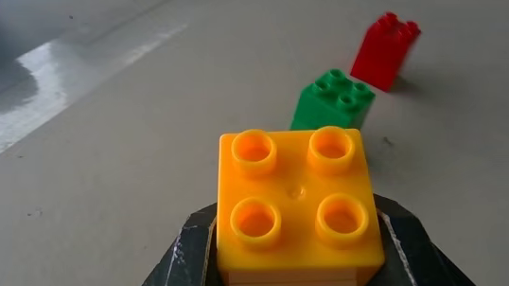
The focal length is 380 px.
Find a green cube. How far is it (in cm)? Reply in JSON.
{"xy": [333, 100], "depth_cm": 18.6}
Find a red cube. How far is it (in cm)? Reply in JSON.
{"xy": [383, 50], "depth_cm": 23.7}
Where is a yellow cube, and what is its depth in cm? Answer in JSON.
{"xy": [296, 216], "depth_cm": 7.7}
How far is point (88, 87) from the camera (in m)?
0.21
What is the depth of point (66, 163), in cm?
17.4
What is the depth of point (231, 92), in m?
0.22
